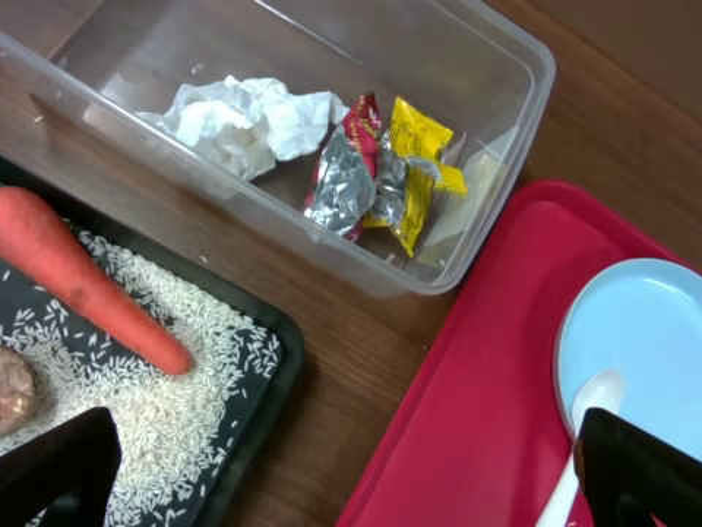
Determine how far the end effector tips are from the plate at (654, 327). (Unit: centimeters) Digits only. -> 37.6
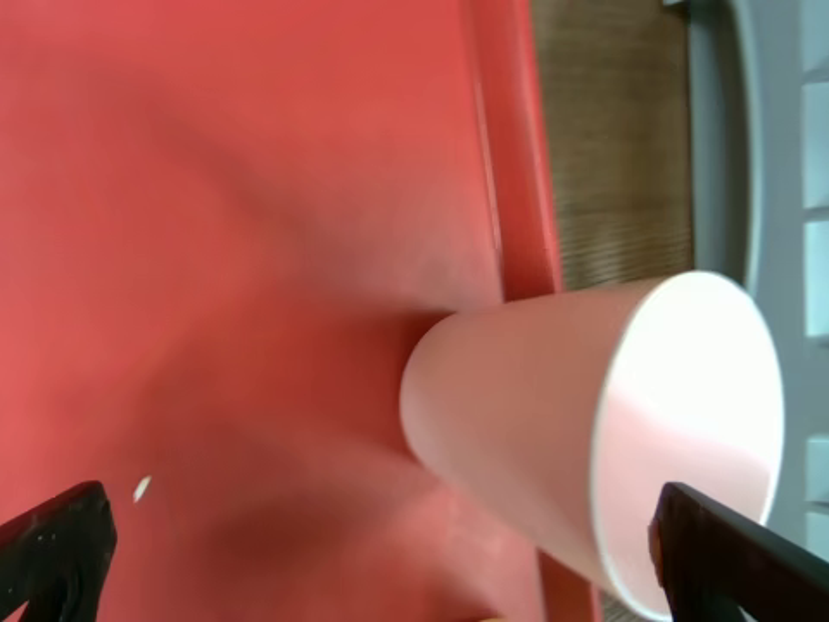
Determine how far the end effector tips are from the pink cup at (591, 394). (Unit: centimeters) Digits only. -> 4.6
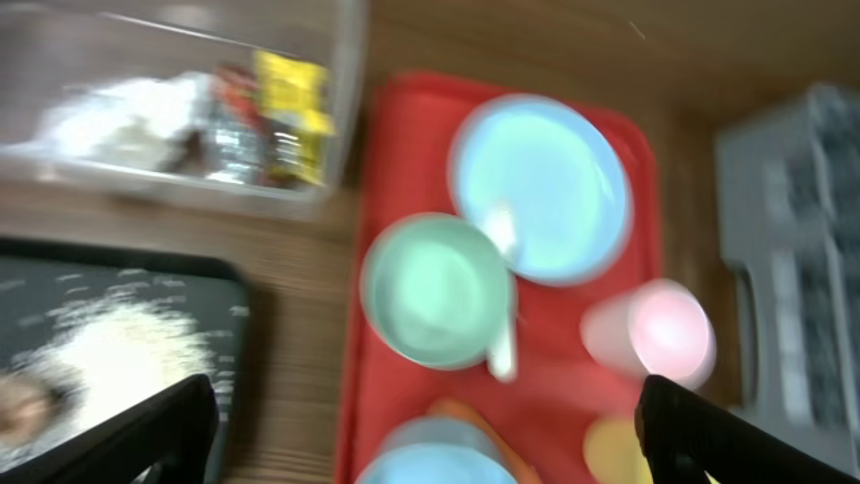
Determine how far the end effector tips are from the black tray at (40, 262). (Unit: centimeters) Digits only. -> 36.8
